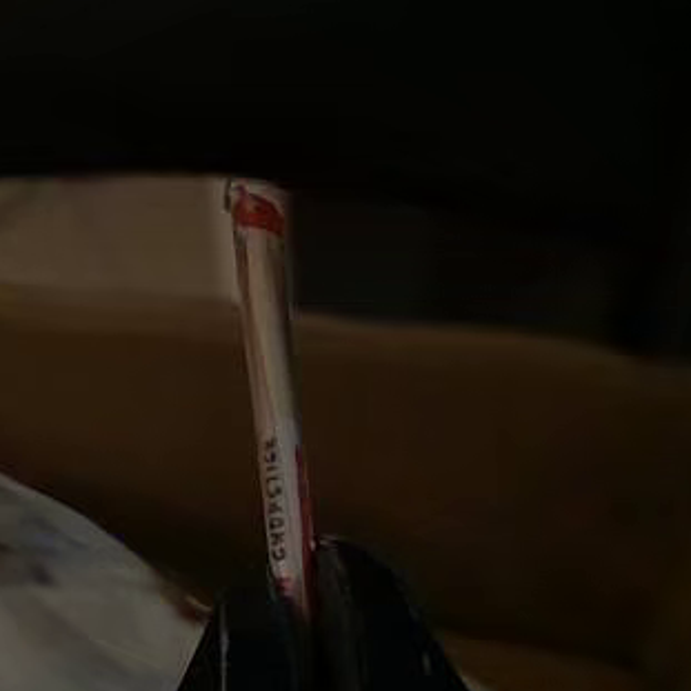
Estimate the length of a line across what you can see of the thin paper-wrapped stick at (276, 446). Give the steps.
Actual span ≈ 4.7 cm
Edges: (254, 183), (290, 602)
Span in pixels = sqrt((290 - 254)^2 + (602 - 183)^2) = 421 px
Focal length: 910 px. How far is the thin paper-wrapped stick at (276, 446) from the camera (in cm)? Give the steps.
Distance = focal length * actual span / span in pixels = 910 * 4.7 / 421 = 10.2 cm
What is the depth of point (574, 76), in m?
0.37
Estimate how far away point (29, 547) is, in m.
0.37
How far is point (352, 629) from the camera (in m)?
0.08
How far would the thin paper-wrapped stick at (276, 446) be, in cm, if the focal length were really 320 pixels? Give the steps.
Distance = focal length * actual span / span in pixels = 320 * 4.7 / 421 = 3.6 cm
